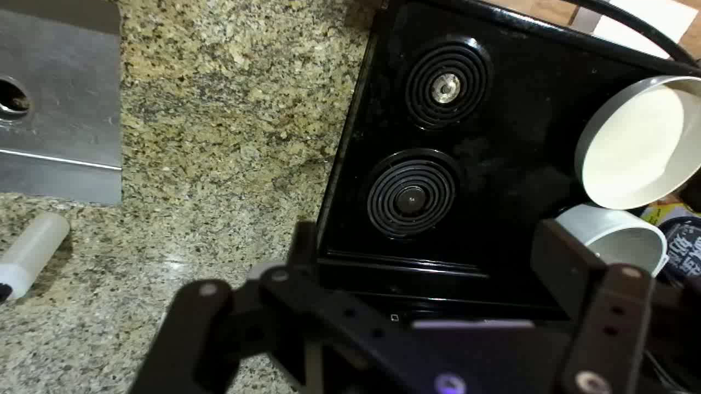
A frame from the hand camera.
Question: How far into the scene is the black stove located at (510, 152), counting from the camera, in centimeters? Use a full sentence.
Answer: The distance between the lens and the black stove located at (510, 152) is 80.6 cm.

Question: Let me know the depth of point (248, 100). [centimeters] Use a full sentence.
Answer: Measured from the camera, point (248, 100) is 72.2 cm away.

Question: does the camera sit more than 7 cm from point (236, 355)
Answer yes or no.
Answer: yes

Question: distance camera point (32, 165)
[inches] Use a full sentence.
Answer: The camera sees point (32, 165) at a depth of 34.3 in.

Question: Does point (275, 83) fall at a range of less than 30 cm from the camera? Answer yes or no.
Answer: no

